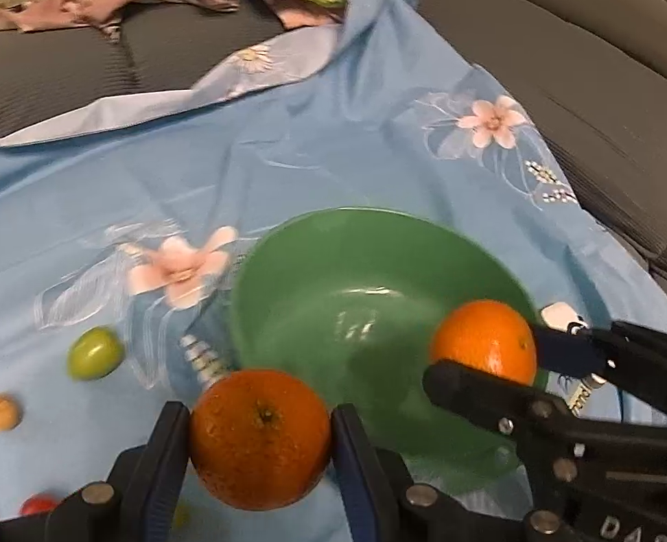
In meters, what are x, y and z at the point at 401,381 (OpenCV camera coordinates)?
(0.052, 0.080, 0.303)

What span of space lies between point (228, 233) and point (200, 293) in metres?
0.076

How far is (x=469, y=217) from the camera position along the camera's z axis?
1.675 feet

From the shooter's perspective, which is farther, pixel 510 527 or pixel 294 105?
pixel 294 105

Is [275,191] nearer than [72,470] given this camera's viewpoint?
No

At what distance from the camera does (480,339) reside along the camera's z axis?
0.478 feet

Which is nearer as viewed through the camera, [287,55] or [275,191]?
[275,191]

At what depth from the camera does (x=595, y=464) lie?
86 mm

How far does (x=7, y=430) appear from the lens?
0.693 ft

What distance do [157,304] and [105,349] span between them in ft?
0.164

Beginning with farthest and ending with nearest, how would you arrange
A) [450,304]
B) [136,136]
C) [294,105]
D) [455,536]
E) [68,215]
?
[294,105]
[136,136]
[68,215]
[450,304]
[455,536]

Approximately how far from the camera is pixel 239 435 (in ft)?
0.320

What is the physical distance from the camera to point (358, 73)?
66.4cm

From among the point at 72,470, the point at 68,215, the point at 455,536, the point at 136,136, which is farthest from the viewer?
the point at 136,136

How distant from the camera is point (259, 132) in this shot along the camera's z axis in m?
0.508

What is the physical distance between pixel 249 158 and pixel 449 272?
0.268m

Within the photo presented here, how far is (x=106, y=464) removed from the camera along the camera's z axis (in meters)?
0.219

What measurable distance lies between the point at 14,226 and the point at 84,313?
19.1cm

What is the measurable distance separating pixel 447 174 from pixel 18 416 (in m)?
0.586

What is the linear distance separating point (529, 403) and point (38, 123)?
1.898ft

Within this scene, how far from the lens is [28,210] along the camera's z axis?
386 millimetres

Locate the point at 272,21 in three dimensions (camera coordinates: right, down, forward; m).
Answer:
(-0.088, -0.434, 0.632)

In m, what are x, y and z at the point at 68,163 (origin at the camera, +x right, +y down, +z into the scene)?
(-0.341, -0.151, 0.463)
